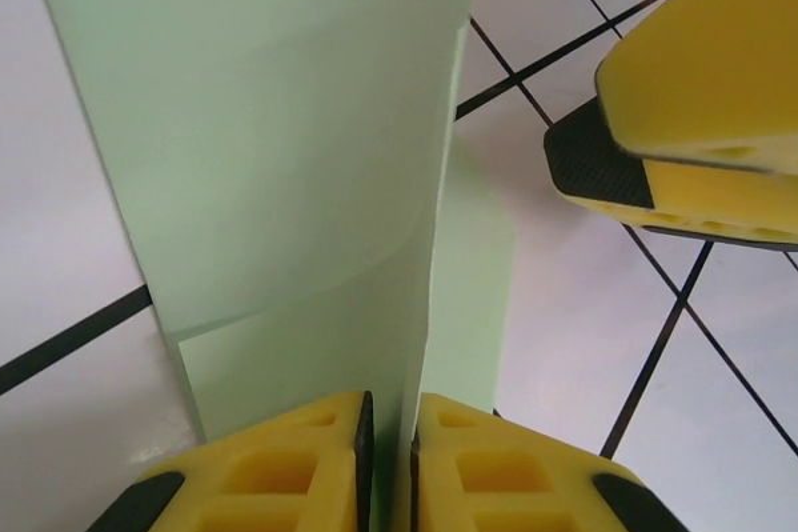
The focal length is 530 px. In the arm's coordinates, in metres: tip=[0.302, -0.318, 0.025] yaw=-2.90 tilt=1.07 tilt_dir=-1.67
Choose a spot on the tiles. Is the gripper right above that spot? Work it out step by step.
Tiles: at (57, 222)
Going straight down, the gripper lands at: (389, 416)
Offset right in the image ≈ -0.060 m
Offset up in the image ≈ 0.031 m
Image right, in the arm's axes = (cos(yaw), sin(yaw)) = (cos(-2.90), sin(-2.90)) = (-0.971, -0.239)
Image up, in the arm's axes = (-sin(yaw), cos(yaw)) = (0.239, -0.971)
Move = offset right × image right + offset up × image up = -0.060 × (-0.971, -0.239) + 0.031 × (0.239, -0.971) = (0.066, -0.016) m
Goal = tip + move = (0.302, -0.318) + (0.066, -0.016) = (0.368, -0.334) m
Distance to move = √(0.066² + (-0.016)²) = 0.068 m
Lined up (within 0.02 m)? 0.068 ≥ 0.02, so no
